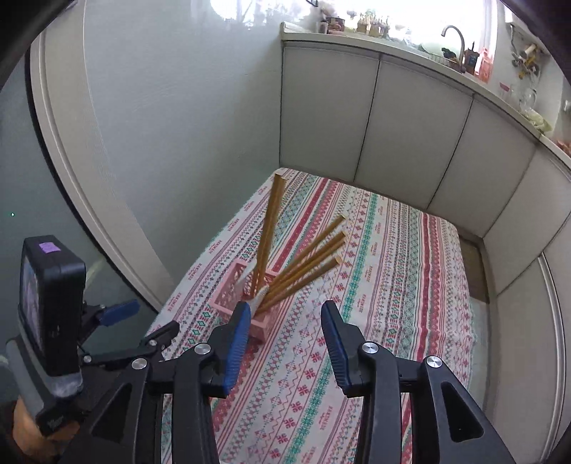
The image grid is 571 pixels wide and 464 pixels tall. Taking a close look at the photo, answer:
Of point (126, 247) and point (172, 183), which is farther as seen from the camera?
point (172, 183)

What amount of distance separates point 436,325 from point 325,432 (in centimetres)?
28.9

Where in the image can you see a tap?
[462, 52]

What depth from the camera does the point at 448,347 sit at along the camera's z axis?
1.006 feet

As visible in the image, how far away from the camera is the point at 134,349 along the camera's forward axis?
0.127 meters

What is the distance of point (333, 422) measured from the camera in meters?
0.246

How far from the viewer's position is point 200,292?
369 mm

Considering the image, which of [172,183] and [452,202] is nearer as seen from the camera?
[172,183]

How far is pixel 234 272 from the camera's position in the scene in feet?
0.984

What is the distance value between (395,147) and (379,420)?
99.7cm

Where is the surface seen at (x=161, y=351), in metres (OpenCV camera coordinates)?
(-0.105, 0.084, 0.148)

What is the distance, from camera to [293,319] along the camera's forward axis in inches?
13.80

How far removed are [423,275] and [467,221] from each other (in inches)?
31.14

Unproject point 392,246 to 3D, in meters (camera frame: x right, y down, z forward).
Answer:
(0.242, -0.009, 0.464)

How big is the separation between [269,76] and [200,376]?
0.947m

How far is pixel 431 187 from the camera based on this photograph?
2.734 feet

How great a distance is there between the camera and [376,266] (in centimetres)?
43.0

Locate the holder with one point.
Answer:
(260, 329)
